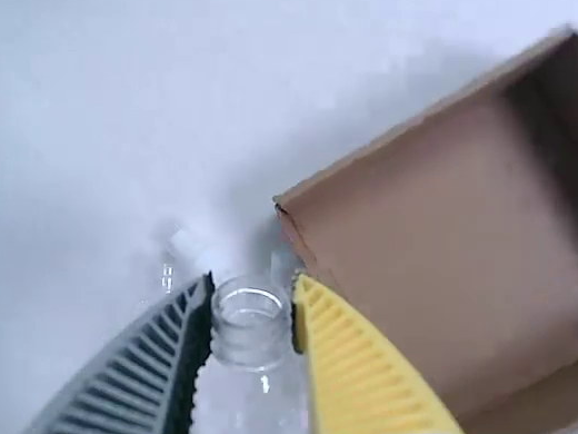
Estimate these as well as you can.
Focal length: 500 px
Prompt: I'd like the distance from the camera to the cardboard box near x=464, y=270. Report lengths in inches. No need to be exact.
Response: roughly 11 in

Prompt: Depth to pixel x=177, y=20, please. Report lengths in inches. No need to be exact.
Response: roughly 12 in

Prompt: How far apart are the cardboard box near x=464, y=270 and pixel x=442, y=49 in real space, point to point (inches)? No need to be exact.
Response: roughly 5 in

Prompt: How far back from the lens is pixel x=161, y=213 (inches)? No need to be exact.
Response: roughly 12 in

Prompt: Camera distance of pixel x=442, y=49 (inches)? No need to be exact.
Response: roughly 11 in

